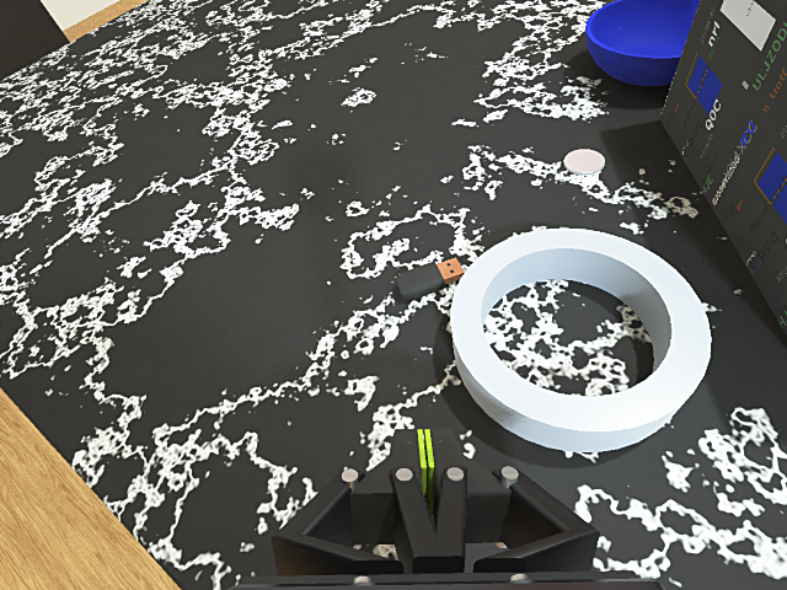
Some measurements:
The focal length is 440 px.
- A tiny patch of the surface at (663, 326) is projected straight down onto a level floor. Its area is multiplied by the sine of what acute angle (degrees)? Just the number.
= 0
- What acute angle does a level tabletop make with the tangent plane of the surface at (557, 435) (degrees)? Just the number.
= 90
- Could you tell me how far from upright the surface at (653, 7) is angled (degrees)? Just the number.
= 21
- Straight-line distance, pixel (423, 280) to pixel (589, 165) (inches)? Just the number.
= 5.4
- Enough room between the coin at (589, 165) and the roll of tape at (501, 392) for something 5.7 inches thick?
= No
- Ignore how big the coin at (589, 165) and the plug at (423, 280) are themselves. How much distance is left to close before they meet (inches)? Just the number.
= 4.0
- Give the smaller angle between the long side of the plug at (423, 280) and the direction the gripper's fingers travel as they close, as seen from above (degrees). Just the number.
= 16
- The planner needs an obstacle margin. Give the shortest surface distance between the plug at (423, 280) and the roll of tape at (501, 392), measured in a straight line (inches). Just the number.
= 0.4
